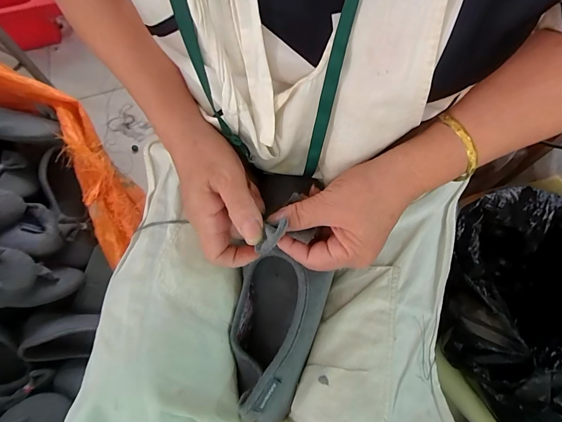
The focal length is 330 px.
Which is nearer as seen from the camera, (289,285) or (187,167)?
(187,167)

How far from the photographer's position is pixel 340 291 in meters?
0.324

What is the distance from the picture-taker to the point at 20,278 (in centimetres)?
49.4

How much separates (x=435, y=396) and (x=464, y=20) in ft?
1.052

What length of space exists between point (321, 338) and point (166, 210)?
20.3cm

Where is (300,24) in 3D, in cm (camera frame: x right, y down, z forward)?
(1.1, -10.0, 18.2)

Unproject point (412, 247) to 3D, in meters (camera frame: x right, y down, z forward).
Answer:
(0.136, 0.038, 0.329)

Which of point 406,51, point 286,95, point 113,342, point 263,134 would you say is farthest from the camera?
point 113,342

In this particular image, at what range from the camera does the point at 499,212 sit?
47.6 cm

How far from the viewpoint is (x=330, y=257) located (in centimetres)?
25.3

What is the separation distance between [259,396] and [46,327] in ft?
1.439

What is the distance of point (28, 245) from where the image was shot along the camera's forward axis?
542 millimetres

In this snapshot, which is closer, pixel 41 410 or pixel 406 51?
pixel 406 51

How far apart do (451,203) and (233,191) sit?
253 millimetres

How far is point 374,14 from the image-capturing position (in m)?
0.158

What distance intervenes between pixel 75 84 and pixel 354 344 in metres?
1.247

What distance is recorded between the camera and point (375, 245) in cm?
24.5

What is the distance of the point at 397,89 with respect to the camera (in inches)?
7.41

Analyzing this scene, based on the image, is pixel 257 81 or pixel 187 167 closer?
pixel 257 81

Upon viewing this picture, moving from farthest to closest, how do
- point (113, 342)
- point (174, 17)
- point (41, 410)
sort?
point (41, 410) > point (113, 342) > point (174, 17)

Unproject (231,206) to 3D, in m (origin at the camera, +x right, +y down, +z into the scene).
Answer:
(-0.039, -0.003, 0.264)

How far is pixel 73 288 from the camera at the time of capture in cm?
57.0

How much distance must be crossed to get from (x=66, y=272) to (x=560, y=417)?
0.823 meters
